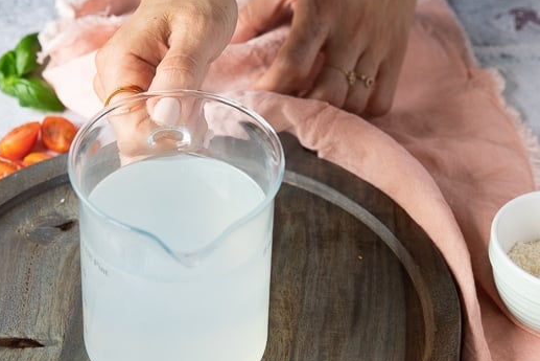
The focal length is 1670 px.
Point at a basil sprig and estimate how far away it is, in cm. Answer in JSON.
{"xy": [26, 76], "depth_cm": 111.6}
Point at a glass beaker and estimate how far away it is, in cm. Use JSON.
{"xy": [175, 241], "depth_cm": 84.2}
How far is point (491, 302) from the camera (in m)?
0.961
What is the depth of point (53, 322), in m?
0.929
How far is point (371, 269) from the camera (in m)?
0.966
